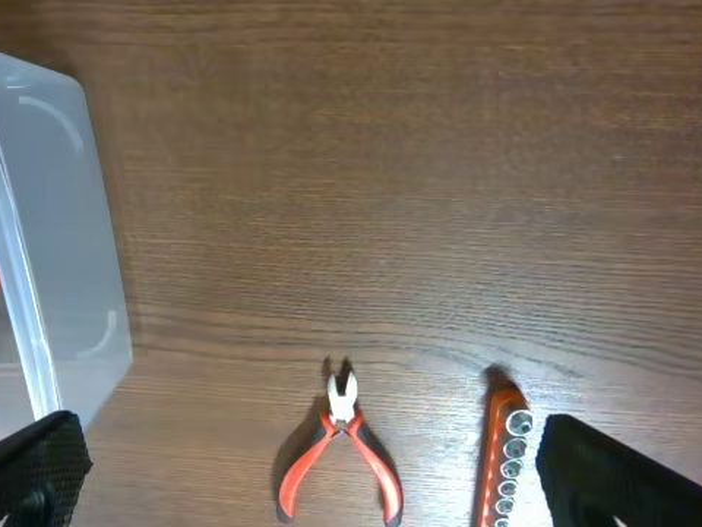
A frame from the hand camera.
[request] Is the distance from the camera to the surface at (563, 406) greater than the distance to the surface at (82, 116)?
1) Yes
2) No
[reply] 1
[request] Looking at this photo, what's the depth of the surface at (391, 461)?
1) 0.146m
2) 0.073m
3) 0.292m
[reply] 3
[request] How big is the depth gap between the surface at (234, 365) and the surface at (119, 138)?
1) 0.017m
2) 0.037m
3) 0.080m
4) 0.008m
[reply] 2
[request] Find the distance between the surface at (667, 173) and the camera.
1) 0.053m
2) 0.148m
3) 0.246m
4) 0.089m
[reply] 3
